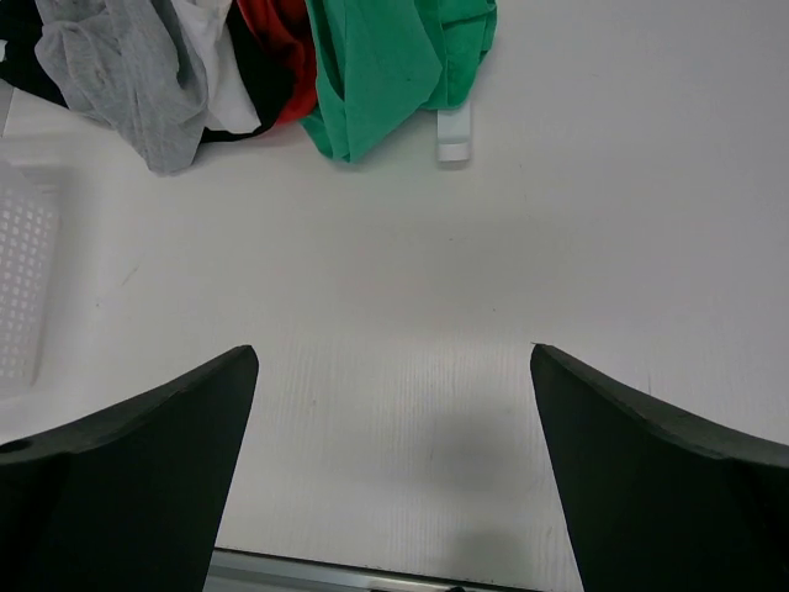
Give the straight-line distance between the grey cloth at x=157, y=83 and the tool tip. 37.4 centimetres.
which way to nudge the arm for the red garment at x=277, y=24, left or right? Left.
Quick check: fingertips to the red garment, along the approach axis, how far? 27.9 centimetres.
